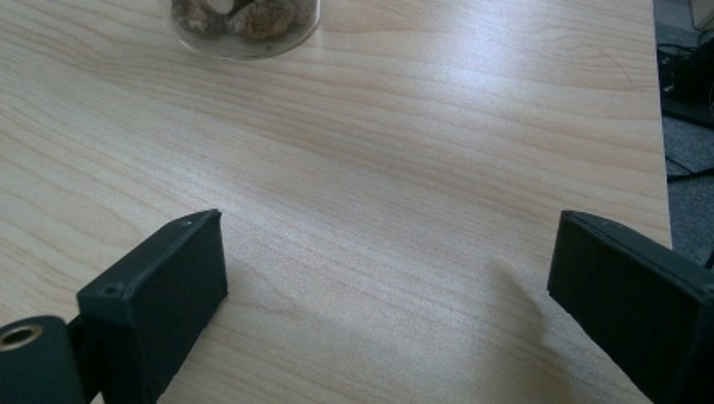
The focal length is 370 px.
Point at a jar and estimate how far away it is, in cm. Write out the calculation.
Location: (239, 29)
Endpoints: (172, 29), (314, 29)
Span in the image = 314 - 172 = 142 px
Real span ≈ 5.4 cm
Depth = focal length × real span / span in the image = 370 × 5.4 / 142 = 14.1 cm
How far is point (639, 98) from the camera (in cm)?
14.7
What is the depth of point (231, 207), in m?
0.110
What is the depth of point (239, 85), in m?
0.135
